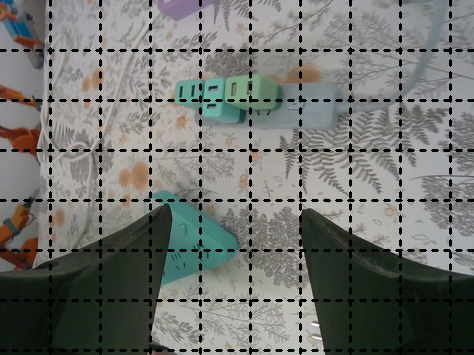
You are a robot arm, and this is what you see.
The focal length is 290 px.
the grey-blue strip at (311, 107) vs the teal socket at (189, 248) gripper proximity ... the grey-blue strip
